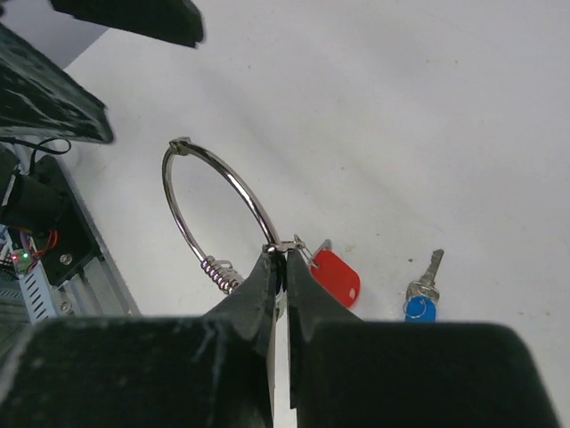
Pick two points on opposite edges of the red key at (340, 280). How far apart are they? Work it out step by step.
Real size ≈ 5.0 cm
Endpoints: (314, 257), (358, 296)
Size in the image = √((358 − 314)² + (296 − 257)²) = 59 px
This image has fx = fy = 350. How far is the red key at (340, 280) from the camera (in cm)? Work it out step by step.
Distance = focal length × real size ÷ size in the image = 350 × 5.0 ÷ 59 = 29.7 cm
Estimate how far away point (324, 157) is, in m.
0.353
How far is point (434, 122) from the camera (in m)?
0.328
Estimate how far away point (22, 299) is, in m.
0.431
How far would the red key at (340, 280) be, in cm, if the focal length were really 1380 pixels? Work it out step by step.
Distance = focal length × real size ÷ size in the image = 1380 × 5.0 ÷ 59 = 116.9 cm
